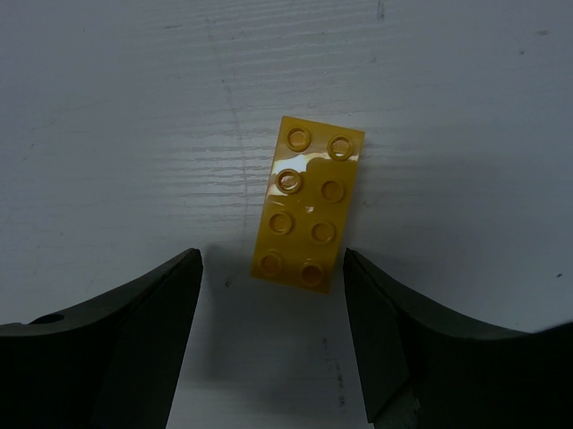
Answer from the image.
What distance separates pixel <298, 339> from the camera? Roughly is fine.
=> 16 centimetres.
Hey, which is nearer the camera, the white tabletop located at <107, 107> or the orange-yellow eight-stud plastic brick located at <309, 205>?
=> The orange-yellow eight-stud plastic brick.
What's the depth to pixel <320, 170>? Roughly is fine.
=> 13 centimetres.
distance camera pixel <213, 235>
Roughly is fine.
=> 16 centimetres.
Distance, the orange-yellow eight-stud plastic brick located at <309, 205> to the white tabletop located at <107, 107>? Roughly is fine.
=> 10 centimetres.
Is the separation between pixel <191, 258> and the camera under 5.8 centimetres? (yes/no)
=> No.
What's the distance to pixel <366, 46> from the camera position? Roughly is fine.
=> 15 centimetres.
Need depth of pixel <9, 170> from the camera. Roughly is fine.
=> 17 centimetres.
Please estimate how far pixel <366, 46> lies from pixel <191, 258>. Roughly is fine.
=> 11 centimetres.
